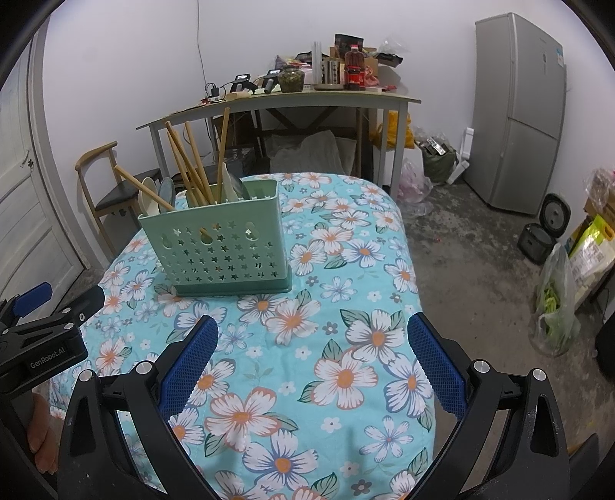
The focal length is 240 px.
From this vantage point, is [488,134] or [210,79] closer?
[488,134]

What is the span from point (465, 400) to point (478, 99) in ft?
7.570

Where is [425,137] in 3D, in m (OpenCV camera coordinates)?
(0.906, -0.936, 1.612)

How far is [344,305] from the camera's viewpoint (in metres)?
0.288

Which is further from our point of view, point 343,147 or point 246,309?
point 343,147

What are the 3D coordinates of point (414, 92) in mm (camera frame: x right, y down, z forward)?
(856, -1364, 1533)

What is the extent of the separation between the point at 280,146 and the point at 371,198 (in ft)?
3.217

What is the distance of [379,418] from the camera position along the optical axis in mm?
182

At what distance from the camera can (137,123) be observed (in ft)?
3.696

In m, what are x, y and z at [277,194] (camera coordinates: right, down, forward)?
(-0.039, -0.062, 0.243)

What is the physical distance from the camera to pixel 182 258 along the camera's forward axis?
27.6cm

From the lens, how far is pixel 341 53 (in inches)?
45.32

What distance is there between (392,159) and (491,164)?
2.715 feet

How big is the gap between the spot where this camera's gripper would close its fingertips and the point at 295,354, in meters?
0.141

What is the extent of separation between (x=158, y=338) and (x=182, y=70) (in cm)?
225.8

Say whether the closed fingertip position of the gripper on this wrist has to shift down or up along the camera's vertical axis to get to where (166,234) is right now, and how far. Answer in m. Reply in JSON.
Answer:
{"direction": "up", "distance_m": 0.059}

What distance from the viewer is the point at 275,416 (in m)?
0.189

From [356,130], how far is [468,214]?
0.995 m

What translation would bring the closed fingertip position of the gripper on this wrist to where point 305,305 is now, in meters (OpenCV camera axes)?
(-0.012, 0.031, 0.165)

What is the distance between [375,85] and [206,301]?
1.556 m

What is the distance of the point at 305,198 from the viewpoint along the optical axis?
504 mm

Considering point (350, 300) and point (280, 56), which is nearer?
point (350, 300)

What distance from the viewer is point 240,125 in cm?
152.1

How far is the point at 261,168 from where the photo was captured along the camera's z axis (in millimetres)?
1224

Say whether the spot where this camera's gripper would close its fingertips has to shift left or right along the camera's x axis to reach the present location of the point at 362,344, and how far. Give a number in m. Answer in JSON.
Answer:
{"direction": "right", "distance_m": 0.053}

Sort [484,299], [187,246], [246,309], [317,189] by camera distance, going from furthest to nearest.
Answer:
[484,299] → [317,189] → [246,309] → [187,246]

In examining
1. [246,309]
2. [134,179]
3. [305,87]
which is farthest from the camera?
[305,87]
